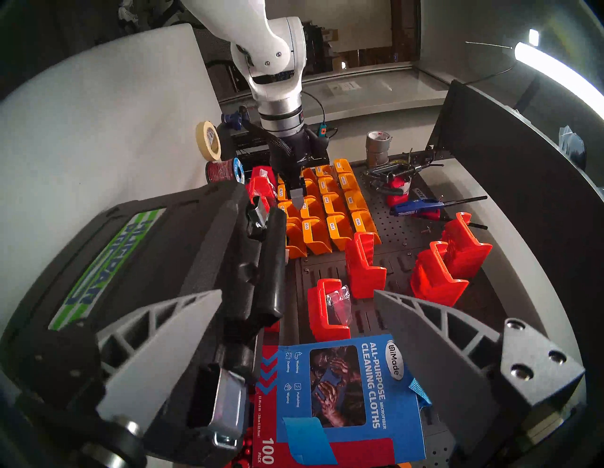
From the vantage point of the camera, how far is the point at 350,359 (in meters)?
0.33

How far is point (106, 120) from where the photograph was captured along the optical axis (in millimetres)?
300

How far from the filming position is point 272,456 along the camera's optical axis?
10.42 inches

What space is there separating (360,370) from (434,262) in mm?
272

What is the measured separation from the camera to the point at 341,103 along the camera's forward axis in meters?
1.42

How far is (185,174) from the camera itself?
0.53 m

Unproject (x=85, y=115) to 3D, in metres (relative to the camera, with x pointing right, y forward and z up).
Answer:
(-0.298, 0.258, 0.163)

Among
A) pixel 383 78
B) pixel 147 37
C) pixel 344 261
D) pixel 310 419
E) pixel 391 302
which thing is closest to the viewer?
pixel 391 302

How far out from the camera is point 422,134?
1247 millimetres

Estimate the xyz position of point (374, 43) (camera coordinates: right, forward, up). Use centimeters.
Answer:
(147.0, 389.8, 362.4)

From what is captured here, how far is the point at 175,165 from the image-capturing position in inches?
19.29

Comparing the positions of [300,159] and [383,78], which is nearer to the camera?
[300,159]

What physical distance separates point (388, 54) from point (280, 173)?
5.26 meters

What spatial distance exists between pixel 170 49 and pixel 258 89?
0.38 m

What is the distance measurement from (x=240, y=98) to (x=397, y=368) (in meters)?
2.18

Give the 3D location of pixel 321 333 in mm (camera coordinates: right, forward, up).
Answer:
(43, 418, -190)

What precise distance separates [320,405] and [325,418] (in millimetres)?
19

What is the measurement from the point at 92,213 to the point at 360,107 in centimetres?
142.3

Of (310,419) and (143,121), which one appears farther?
(143,121)

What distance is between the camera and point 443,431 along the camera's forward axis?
0.36 m

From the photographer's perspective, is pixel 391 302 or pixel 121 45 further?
pixel 121 45

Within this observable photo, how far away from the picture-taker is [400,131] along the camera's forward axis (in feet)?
4.29

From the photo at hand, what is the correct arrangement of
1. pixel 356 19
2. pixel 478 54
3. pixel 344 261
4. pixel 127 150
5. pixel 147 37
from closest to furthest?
1. pixel 127 150
2. pixel 147 37
3. pixel 344 261
4. pixel 478 54
5. pixel 356 19
